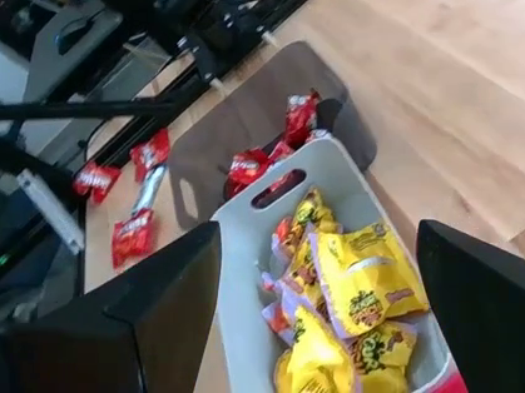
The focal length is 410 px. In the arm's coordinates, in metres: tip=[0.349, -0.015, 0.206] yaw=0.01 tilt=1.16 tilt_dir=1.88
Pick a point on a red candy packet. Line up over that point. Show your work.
Red candy packet: at (301, 110)
Spot straight below the gripper: (507, 389)
Gap right in the image ~ -0.102 m
Gap up in the image ~ 0.261 m
Image right, in the arm's axes = (cos(yaw), sin(yaw)) = (cos(0.01), sin(0.01)) = (1.000, 0.010)
Image up, in the arm's axes = (-sin(yaw), cos(yaw)) = (-0.010, 1.000)
Move = gap right * image right + gap up * image up = -0.102 * (1.000, 0.010) + 0.261 * (-0.010, 1.000) = (-0.105, 0.260) m
Target = tip + move = (0.349, -0.015) + (-0.105, 0.260) = (0.244, 0.245) m
Distance to move = sqrt((-0.105)**2 + 0.260**2) = 0.280 m
Lined up already (within 0.02 m)? 0.280 >= 0.02, so no
